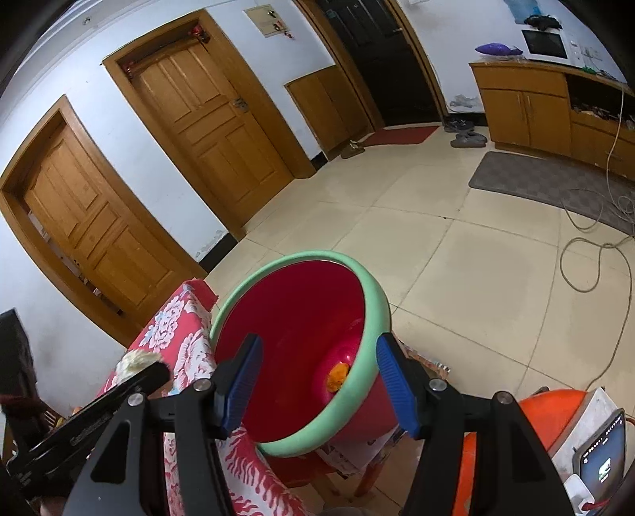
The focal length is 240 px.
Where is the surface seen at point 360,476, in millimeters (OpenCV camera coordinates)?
(111, 530, 475)

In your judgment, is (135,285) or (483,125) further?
(135,285)

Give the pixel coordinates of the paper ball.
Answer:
(137, 359)

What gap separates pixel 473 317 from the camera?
632 millimetres

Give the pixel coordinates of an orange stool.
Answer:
(551, 404)

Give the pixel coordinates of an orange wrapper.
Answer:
(337, 373)

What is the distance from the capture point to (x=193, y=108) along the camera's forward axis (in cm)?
147.7

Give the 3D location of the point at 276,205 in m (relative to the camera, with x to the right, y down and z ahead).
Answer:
(-0.364, -0.619, 2.042)

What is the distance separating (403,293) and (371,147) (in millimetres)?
1687

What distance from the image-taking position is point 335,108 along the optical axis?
1989 millimetres

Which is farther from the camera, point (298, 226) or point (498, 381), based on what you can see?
point (298, 226)

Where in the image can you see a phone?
[603,456]

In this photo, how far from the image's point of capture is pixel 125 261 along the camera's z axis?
1.56 metres

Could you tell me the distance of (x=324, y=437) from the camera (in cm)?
15.3

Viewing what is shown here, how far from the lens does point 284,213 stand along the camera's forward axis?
1835mm

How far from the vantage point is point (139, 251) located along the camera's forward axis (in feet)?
5.26

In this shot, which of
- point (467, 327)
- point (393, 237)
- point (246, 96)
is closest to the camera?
point (467, 327)

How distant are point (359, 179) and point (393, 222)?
657 millimetres

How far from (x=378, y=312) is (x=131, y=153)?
189.0 centimetres

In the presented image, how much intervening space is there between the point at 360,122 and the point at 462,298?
228.1 cm

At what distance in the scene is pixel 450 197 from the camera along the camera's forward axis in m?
1.04
